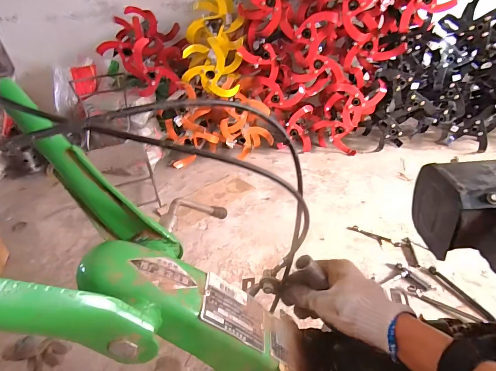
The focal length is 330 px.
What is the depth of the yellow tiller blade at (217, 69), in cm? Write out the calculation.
Edge pixels: (217, 36), (217, 96)
Physical size ≈ 31.0 cm
Size in the image = 96 − 36 = 60 px
Distance = focal length × physical size ÷ size in the image = 330 × 31.0 ÷ 60 = 170.5 cm
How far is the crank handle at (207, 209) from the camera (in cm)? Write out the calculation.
Edge pixels: (160, 224), (224, 207)
Physical size ≈ 9.4 cm
Size in the image = √((224 − 160)² + (224 − 207)²) = 66 px
Distance = focal length × physical size ÷ size in the image = 330 × 9.4 ÷ 66 = 47.0 cm
